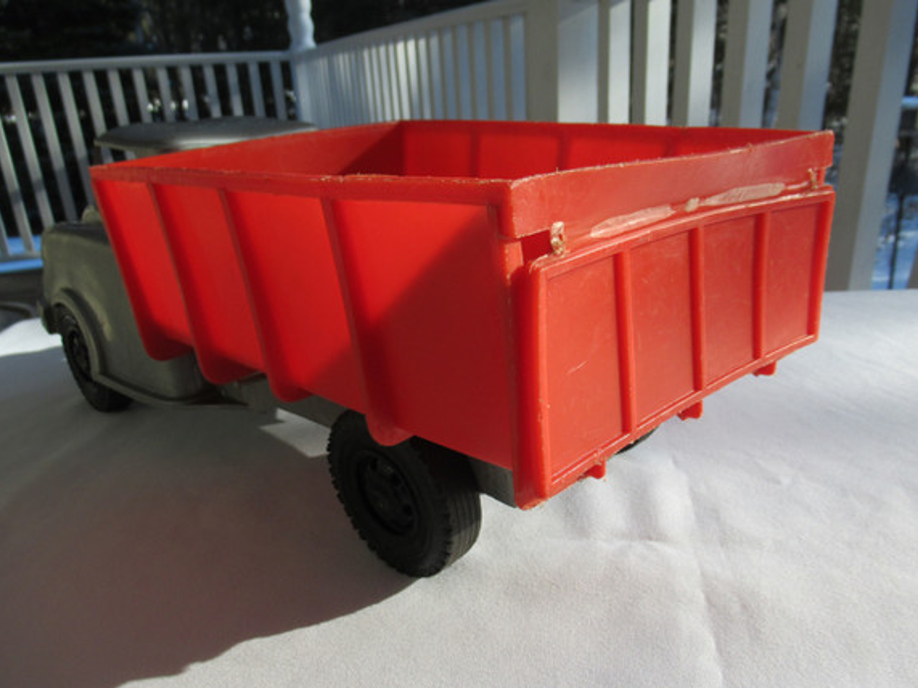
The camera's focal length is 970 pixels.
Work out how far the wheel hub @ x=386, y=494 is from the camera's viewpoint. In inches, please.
13.9 inches.

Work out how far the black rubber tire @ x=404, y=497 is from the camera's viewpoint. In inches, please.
13.4 inches.

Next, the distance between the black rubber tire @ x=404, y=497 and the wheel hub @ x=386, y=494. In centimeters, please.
About 1.3 centimeters, straight-line.

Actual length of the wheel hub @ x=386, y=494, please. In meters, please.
Estimated 0.032 meters.

